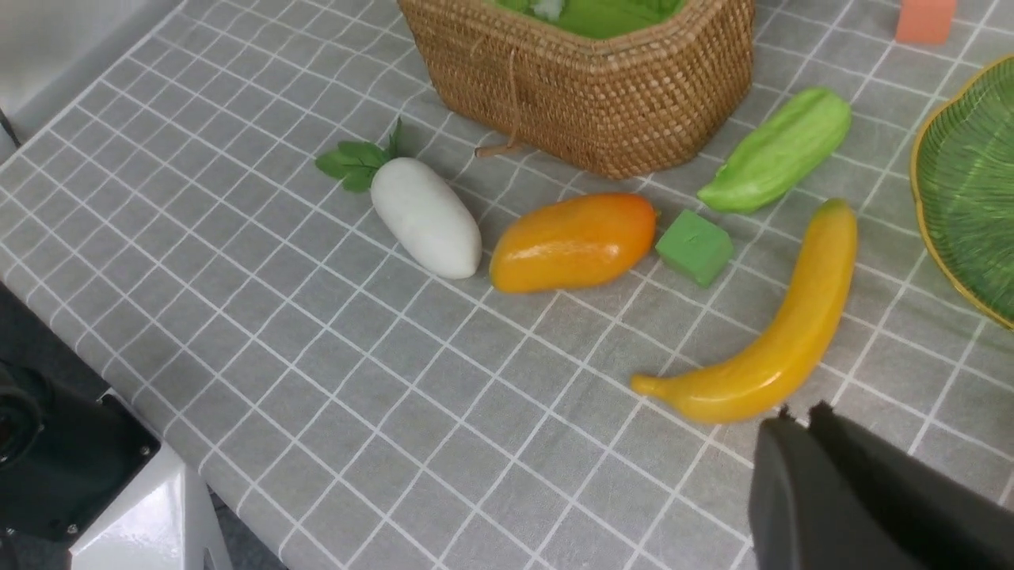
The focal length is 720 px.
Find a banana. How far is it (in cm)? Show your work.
Location: (776, 340)
Opposite edges: (681, 413), (855, 256)
Size in pixels = √((855 − 681)² + (413 − 256)²) = 234 px
True size ≈ 15.0 cm
Depth = focal length × true size / size in pixels = 720 × 15.0 / 234 = 46.2 cm
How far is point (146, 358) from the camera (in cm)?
60.3
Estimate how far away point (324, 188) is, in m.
0.651
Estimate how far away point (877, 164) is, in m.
0.516
